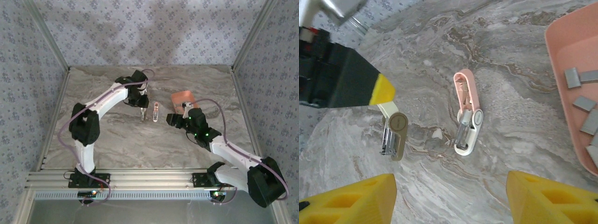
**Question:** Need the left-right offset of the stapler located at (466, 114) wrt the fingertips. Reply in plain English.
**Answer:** About 23 millimetres to the right.

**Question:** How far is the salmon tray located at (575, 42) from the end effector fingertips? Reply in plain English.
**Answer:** About 243 millimetres.

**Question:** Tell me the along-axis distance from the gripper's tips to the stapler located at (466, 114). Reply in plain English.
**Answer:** Still 157 millimetres.

